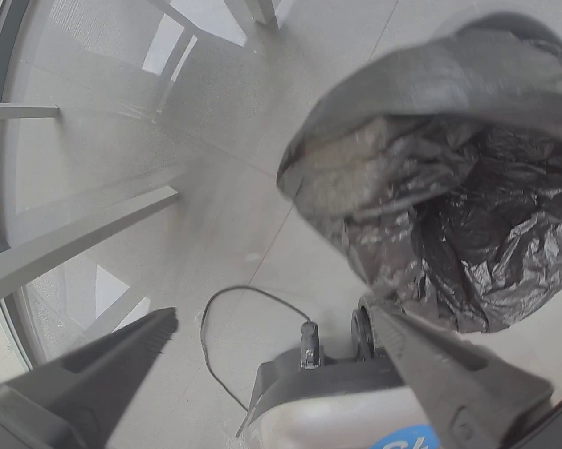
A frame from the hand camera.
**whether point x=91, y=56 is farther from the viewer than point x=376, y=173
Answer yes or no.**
Yes

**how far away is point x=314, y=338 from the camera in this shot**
34.1cm

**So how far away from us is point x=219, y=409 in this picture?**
62.6cm

